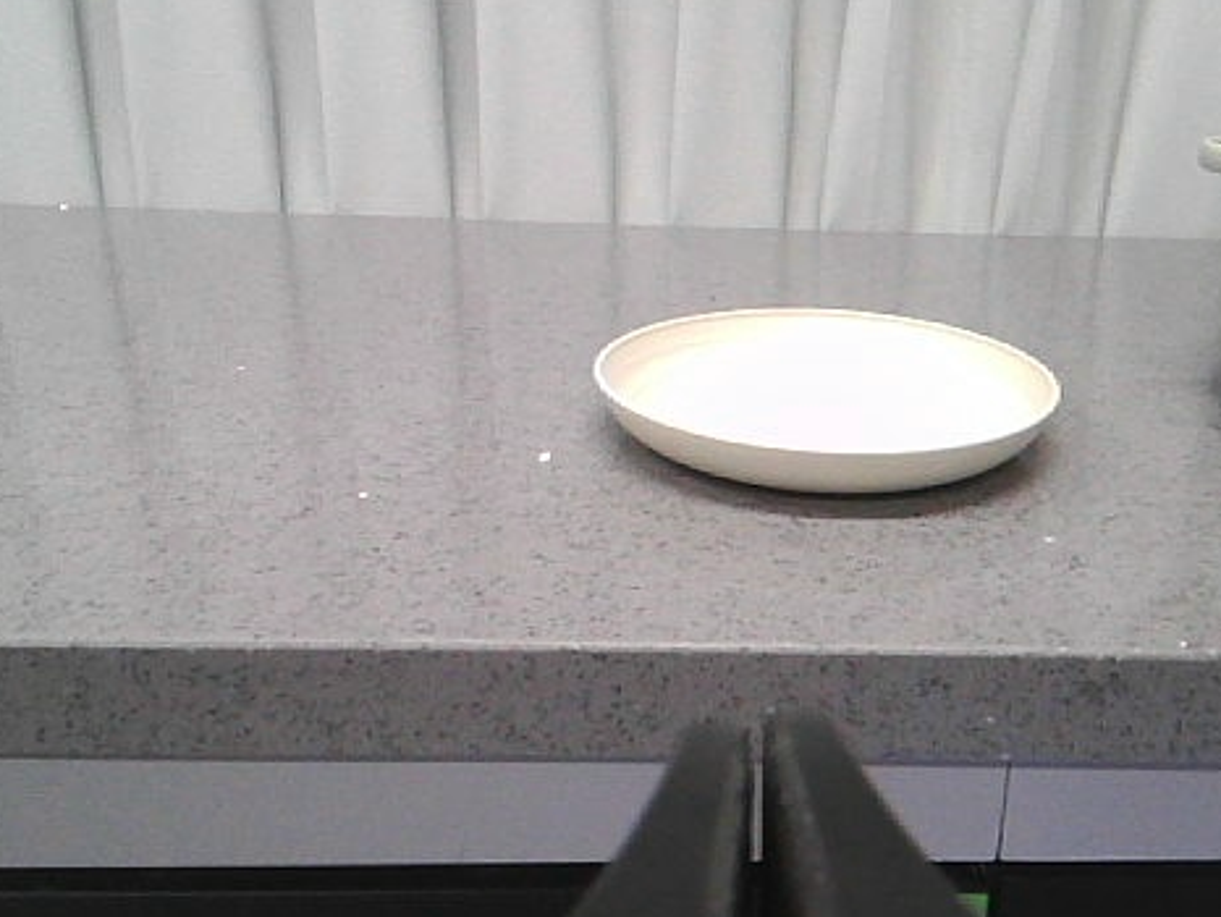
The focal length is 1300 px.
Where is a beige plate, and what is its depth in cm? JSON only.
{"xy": [829, 394], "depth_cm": 59.3}
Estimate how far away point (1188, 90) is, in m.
0.960
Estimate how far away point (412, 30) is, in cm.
92.5
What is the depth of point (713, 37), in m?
0.933
